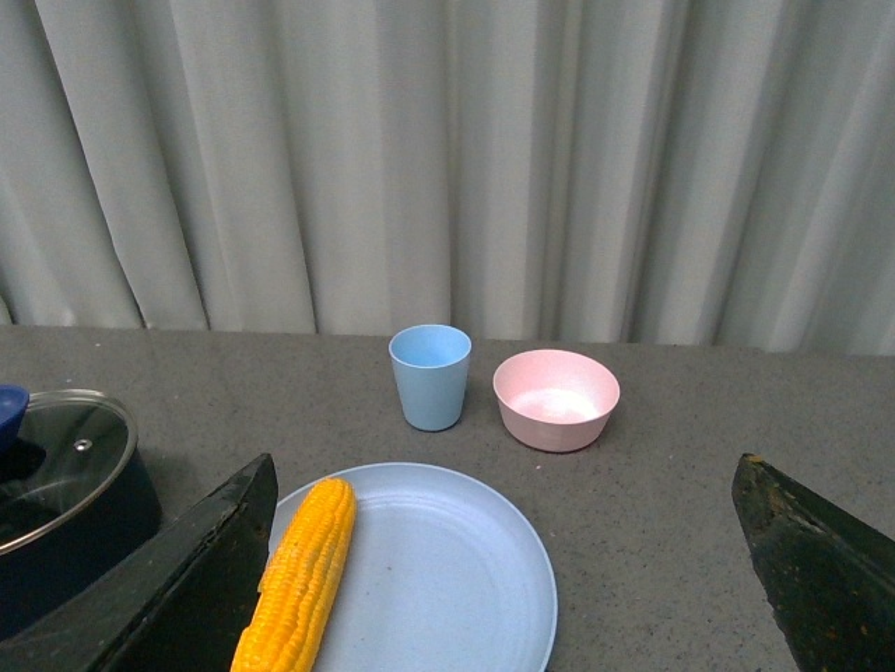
In its own frame, the gripper should go toward the corn at x=301, y=574 by 3.9 inches left and 9.0 inches down.
The side-to-side move that centers the gripper on the plate at x=449, y=574 is 0.3 inches left.
In the eye-in-hand camera, the up/down gap between the gripper's aim and the plate at x=449, y=574 is 10.7 inches down.
The corn at x=301, y=574 has a depth from the camera of 13.6 inches.
The forward distance from the fingertips along the gripper's axis to the plate at x=449, y=574 is 7.3 inches.
